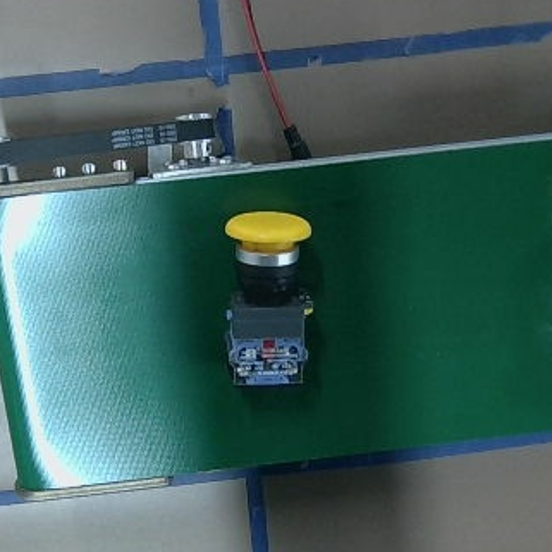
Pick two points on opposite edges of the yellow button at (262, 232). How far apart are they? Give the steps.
Physical size ~ 3.8 cm
Edge pixels: (226, 232), (310, 232)
Apparent size = 310 - 226 = 84 px
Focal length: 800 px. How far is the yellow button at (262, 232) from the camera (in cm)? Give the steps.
Distance = focal length * physical size / apparent size = 800 * 3.8 / 84 = 36.2 cm
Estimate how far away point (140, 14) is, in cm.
41.8
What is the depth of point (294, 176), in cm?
37.2
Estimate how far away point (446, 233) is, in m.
0.382
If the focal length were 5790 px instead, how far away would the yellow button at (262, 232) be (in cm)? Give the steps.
Distance = focal length * physical size / apparent size = 5790 * 3.8 / 84 = 261.9 cm
